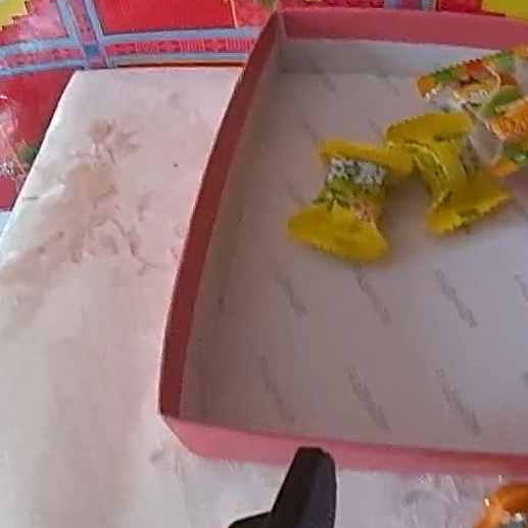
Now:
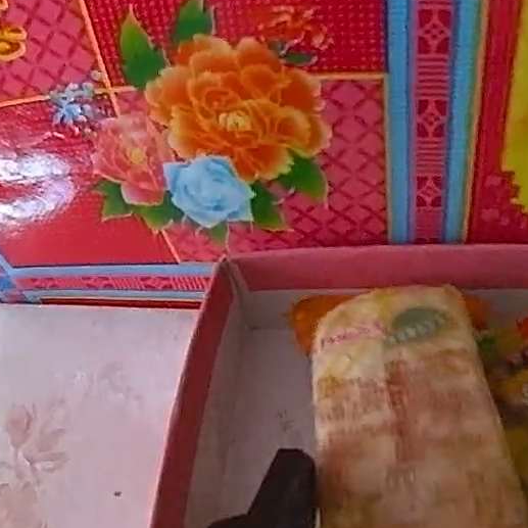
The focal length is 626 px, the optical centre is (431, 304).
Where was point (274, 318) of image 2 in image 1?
[300, 63]
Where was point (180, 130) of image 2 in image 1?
out of view
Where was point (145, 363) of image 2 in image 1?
[203, 94]
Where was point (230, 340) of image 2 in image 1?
[272, 66]
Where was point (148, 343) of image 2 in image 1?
[205, 83]
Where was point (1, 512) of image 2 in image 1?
[80, 185]
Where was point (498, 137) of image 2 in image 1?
out of view
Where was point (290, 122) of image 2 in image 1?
out of view
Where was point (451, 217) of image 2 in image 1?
out of view
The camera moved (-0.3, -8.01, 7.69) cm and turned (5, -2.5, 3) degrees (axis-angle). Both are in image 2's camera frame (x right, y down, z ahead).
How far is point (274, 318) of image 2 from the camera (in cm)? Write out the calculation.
In image 1: (300, 63)
Lens distortion: too large to triangulate
Depth by eye ≈ 17.3 cm
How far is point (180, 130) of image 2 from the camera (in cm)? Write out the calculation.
In image 1: out of view, so can't triangulate
Depth by eye ≈ 13.4 cm
